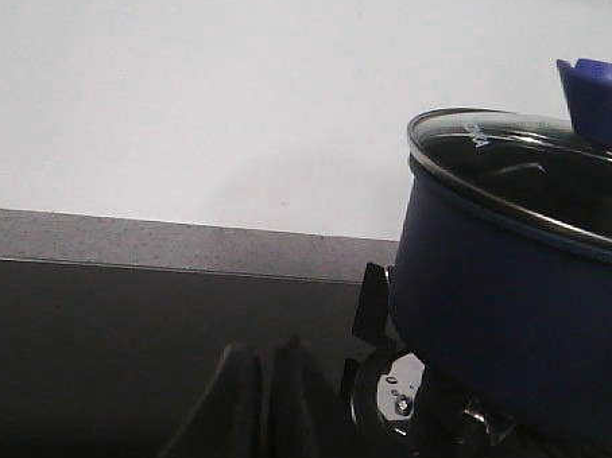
Prompt: depth check: the spot at (361, 441) beyond the spot at (351, 3)?
[A] No [B] Yes
Response: [A] No

Prompt: Is it more than 1 metre from the camera to the spot at (383, 128)?
[A] Yes [B] No
Response: [B] No

Prompt: Tell me how far it is between the spot at (608, 263) and the spot at (545, 282).
[A] 0.023 metres [B] 0.005 metres [C] 0.011 metres
Response: [A] 0.023 metres

Prompt: Which of the spot at (608, 263) and the spot at (264, 99) is at the greater distance from the camera?
[A] the spot at (264, 99) [B] the spot at (608, 263)
Response: [A] the spot at (264, 99)

Prompt: From this vantage point, how far off is the spot at (364, 183)?
[A] 0.951 metres [B] 1.570 metres [C] 0.576 metres
Response: [C] 0.576 metres

Prompt: the depth at the spot at (545, 282)?
[A] 0.252 metres [B] 0.510 metres
Response: [A] 0.252 metres

Prompt: need distance the spot at (364, 183) to the spot at (264, 99)
[A] 0.015 metres [B] 0.030 metres [C] 0.059 metres [D] 0.116 metres
Response: [D] 0.116 metres

